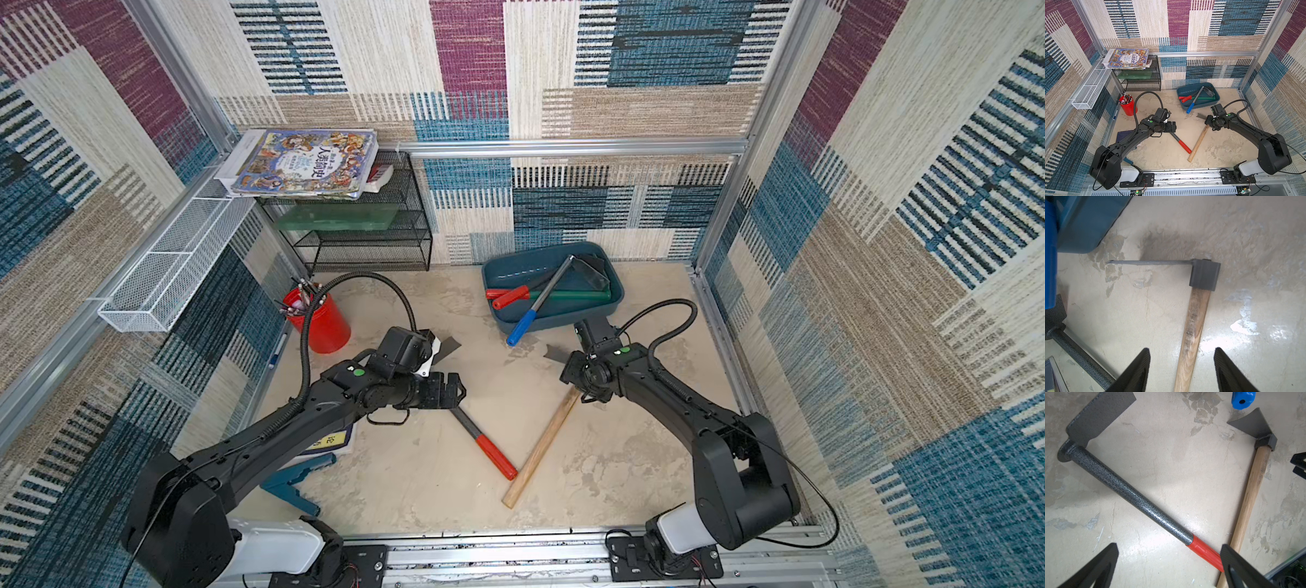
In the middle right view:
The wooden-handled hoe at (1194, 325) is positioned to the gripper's right.
